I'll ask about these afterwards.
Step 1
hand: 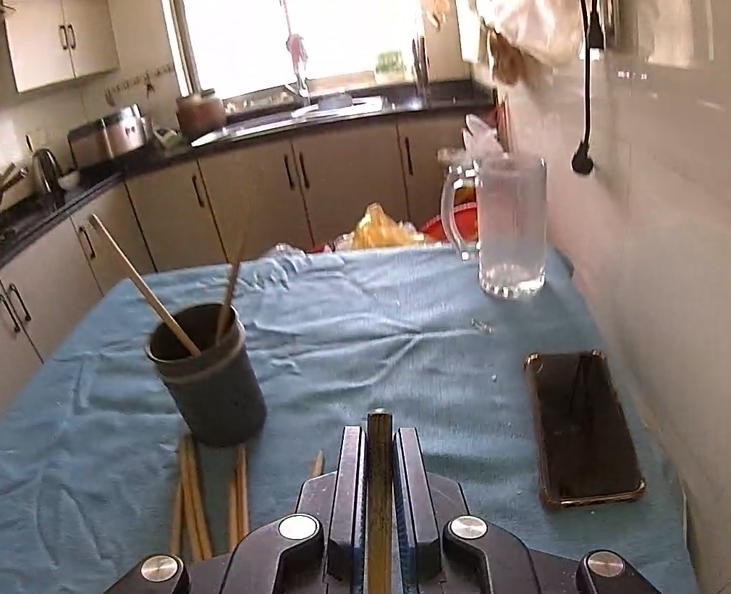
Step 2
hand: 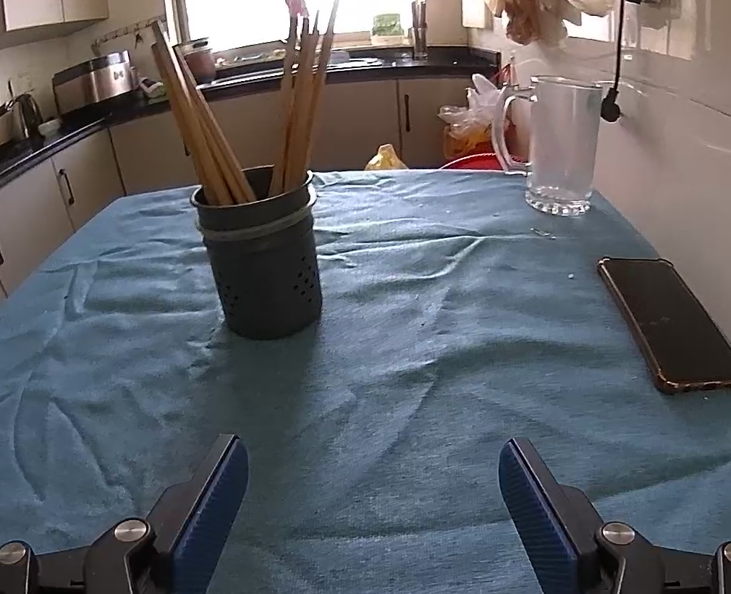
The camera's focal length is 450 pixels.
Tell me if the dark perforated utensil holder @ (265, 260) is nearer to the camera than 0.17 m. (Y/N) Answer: N
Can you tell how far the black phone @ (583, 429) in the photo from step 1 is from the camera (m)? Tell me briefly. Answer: About 0.307 m from the camera.
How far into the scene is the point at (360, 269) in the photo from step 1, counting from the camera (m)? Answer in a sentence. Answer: It's about 0.604 m away.
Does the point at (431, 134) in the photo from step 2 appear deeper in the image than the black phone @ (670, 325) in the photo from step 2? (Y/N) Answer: Y
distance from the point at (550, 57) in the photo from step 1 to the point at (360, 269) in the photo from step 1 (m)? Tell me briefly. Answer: Somewhere around 0.436 m.
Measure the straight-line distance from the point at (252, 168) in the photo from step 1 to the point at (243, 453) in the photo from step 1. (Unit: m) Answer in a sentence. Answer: I'd say 1.360 m.
